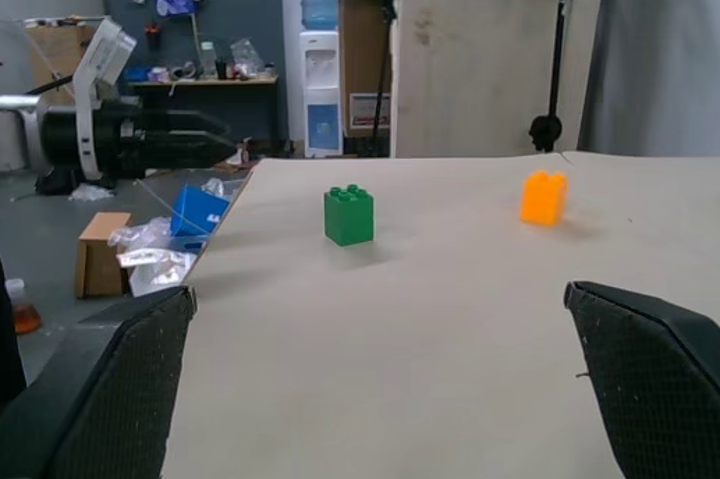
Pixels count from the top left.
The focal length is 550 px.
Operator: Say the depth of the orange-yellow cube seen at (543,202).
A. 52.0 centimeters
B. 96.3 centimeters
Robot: A
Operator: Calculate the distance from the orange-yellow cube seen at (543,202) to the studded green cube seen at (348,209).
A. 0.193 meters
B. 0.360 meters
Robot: A
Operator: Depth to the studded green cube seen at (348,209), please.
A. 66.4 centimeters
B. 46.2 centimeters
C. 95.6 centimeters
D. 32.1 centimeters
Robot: B
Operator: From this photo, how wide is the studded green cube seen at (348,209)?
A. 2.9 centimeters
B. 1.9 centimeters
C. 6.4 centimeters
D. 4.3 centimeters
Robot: D
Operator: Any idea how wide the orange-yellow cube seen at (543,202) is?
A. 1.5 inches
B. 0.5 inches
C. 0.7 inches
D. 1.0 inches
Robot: A
